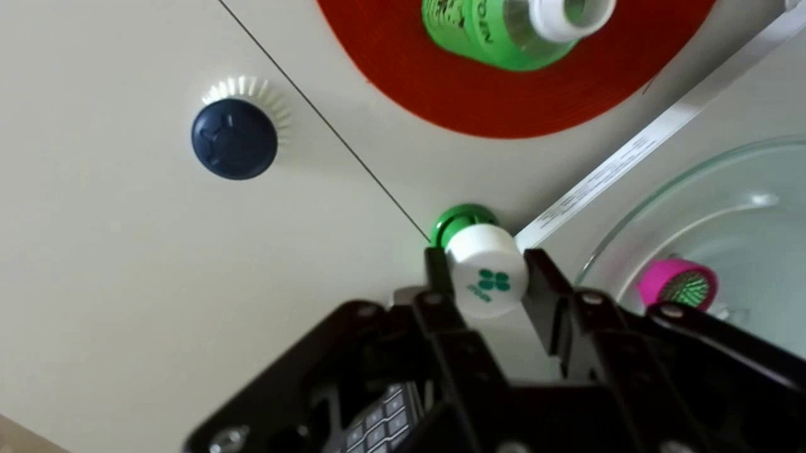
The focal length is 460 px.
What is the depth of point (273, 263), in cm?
45.0
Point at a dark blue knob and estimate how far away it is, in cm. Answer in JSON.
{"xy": [233, 134], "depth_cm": 31.7}
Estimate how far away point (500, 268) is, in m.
0.16
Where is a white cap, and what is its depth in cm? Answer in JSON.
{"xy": [558, 30], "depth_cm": 20.0}
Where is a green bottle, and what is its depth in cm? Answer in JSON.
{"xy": [516, 35], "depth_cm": 22.3}
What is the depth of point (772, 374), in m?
0.10
